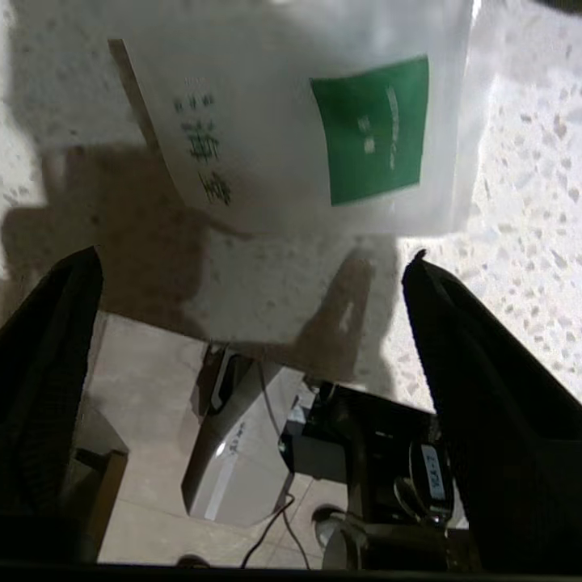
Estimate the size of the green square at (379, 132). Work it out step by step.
Real size: about 2.7 cm
Edges: (369, 71), (389, 191)
Size in pixels = sqrt((389 - 369)^2 + (191 - 71)^2) = 122 px
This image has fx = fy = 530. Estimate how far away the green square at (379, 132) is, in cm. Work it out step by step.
Depth = focal length * real size / size in pixels = 530 * 2.7 / 122 = 11.7 cm
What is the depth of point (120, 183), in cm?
15.0
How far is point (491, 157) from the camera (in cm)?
14.1
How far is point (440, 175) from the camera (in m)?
0.140
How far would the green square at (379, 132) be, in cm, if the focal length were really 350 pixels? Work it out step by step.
Depth = focal length * real size / size in pixels = 350 * 2.7 / 122 = 7.7 cm
